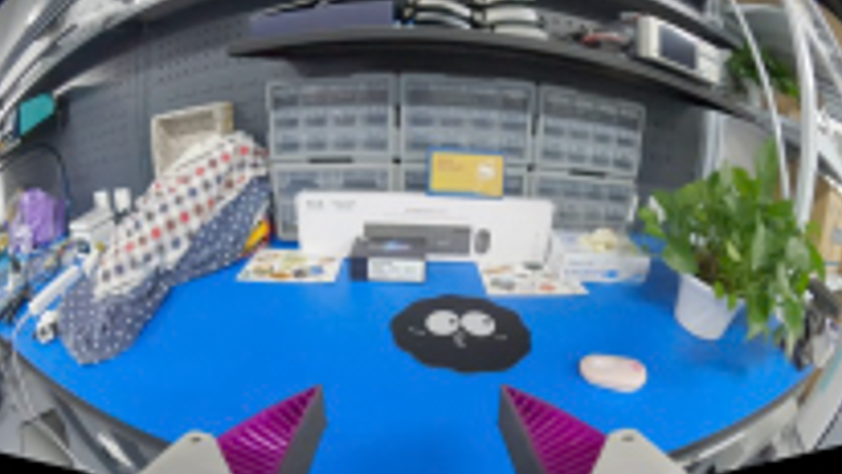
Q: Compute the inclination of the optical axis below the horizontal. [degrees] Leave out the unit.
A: 22
